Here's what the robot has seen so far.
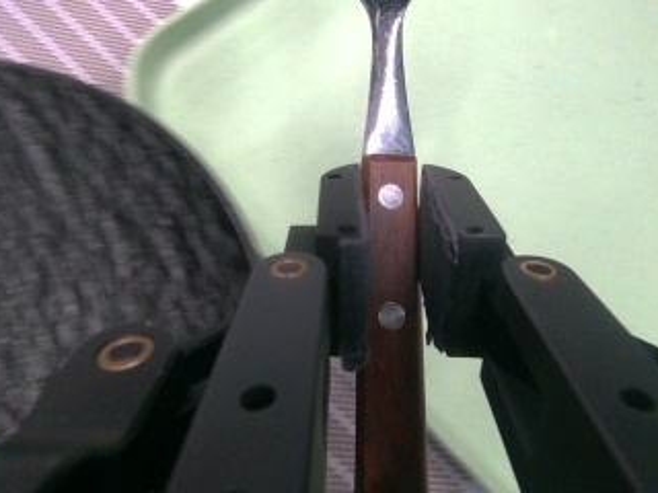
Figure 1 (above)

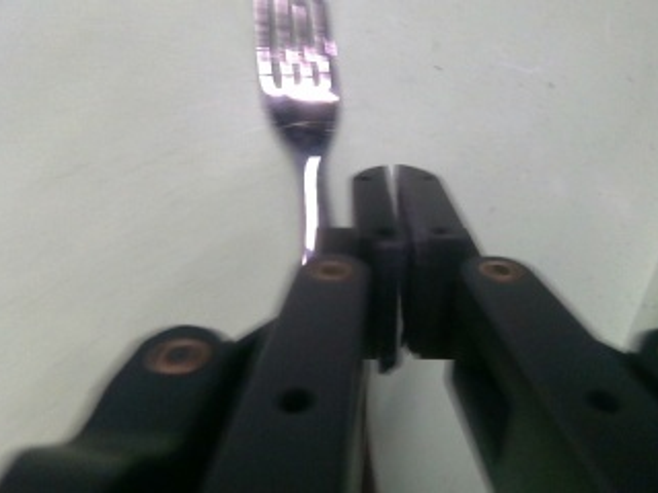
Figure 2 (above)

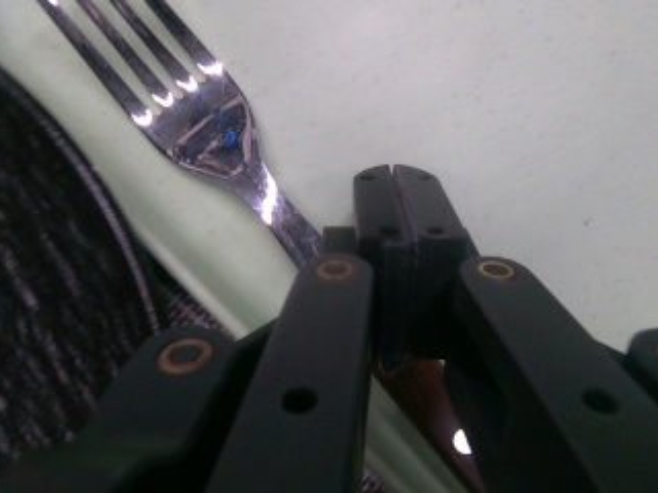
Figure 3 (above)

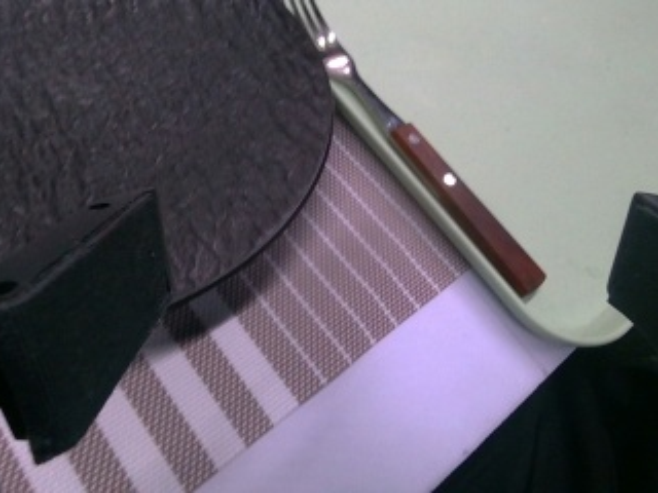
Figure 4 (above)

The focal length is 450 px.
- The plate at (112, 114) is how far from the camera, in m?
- 0.200 metres
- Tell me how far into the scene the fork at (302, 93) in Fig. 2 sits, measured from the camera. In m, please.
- 0.146 metres
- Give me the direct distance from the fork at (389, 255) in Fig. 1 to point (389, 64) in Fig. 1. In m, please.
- 0.045 metres
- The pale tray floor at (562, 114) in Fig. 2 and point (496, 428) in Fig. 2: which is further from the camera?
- the pale tray floor at (562, 114) in Fig. 2
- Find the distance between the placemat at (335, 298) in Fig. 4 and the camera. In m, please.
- 0.184 metres
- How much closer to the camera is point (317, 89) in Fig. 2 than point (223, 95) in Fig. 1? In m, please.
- 0.039 metres
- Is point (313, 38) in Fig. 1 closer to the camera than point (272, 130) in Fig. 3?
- no
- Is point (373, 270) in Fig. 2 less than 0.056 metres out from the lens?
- no
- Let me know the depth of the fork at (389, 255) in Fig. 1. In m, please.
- 0.098 metres
